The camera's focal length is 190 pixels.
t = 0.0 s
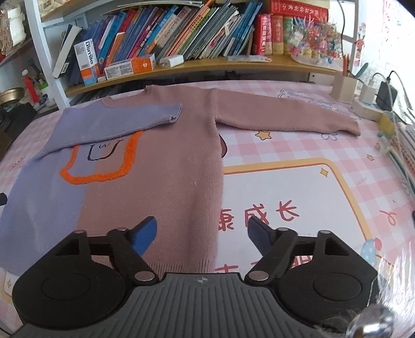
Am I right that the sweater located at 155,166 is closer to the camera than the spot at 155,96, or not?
Yes
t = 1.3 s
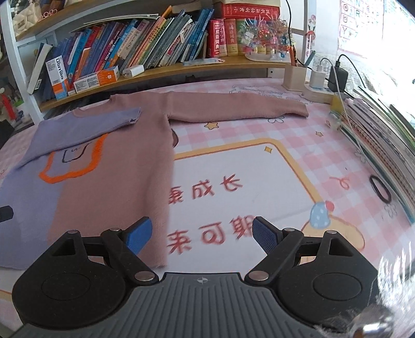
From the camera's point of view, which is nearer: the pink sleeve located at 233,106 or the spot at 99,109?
The pink sleeve located at 233,106
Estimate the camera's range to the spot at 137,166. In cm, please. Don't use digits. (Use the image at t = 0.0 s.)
Twenty-six centimetres
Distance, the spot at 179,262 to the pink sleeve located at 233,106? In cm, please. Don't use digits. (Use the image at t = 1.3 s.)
Thirty-two centimetres
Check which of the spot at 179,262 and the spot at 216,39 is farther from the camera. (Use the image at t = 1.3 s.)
The spot at 216,39
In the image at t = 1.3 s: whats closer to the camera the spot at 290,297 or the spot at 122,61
The spot at 290,297
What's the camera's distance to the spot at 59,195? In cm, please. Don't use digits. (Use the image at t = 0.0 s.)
Twenty-three centimetres
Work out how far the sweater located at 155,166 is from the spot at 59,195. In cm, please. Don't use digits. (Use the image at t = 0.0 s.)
Sixteen centimetres
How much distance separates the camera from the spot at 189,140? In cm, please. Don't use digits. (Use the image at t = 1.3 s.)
Thirty-one centimetres
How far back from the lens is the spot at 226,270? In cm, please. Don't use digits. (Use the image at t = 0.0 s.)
Sixteen centimetres
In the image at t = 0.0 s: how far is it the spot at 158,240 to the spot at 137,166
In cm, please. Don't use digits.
Twelve centimetres
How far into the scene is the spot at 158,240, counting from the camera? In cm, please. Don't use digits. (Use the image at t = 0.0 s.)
Eighteen centimetres
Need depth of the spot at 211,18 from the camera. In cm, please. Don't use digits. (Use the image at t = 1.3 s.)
Forty-six centimetres
